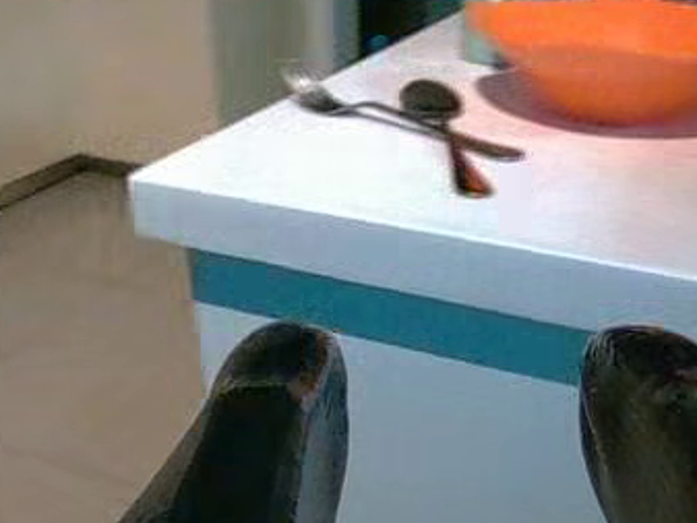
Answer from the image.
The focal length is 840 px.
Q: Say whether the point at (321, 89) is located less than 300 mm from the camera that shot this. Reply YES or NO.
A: NO
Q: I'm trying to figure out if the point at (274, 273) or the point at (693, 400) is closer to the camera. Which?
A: point at (693, 400)
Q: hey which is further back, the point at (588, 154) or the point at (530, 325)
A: point at (588, 154)
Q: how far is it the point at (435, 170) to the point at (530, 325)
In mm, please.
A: 108
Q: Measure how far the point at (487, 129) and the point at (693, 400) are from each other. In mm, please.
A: 458
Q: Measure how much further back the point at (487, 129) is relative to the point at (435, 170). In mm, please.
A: 69
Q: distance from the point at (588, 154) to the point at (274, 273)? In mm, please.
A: 192
